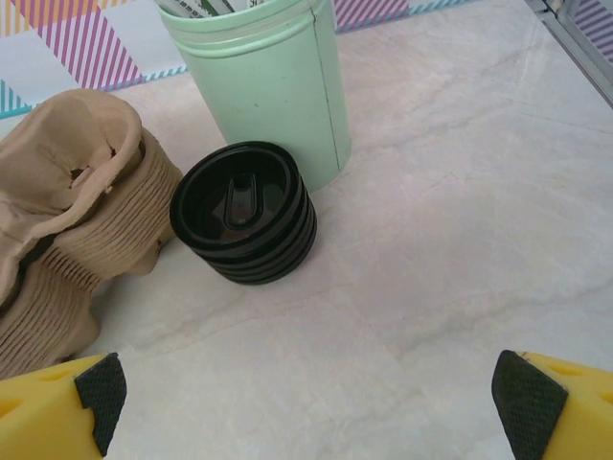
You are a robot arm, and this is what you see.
The black lids located at (244, 214) lies to the gripper's left.
The gap from the gripper tips to the brown cup carriers located at (78, 231) is around 19.7 centimeters.
